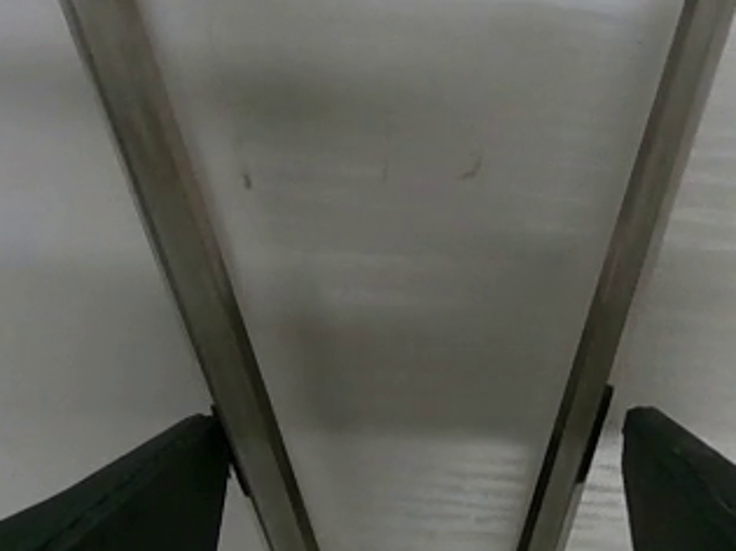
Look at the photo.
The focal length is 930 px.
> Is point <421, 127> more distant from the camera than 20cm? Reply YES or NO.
NO
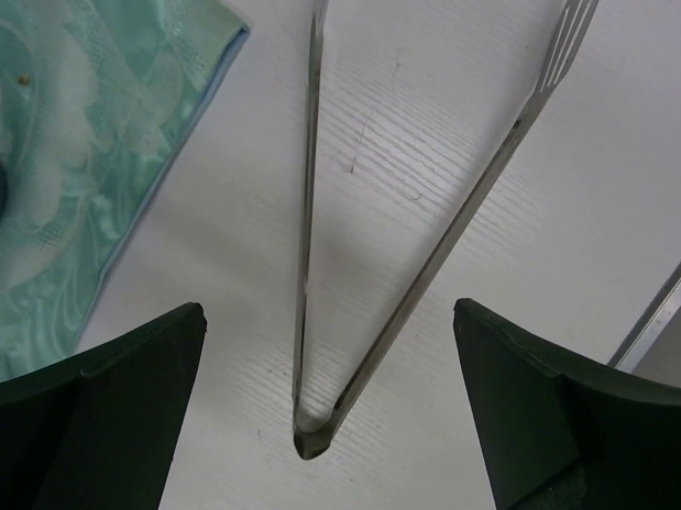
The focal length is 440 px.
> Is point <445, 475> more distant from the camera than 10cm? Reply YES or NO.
YES
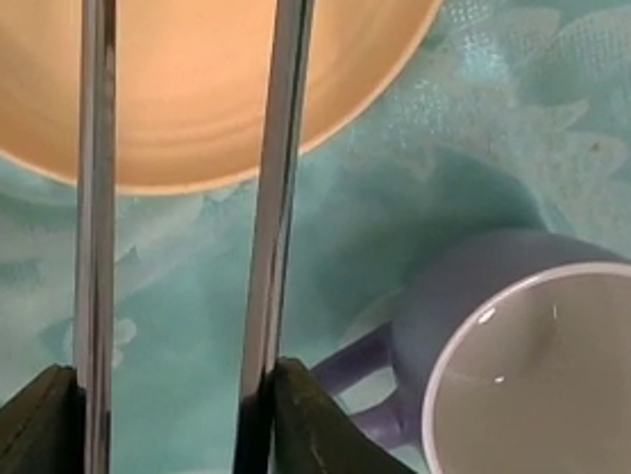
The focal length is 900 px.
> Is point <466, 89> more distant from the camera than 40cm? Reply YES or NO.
NO
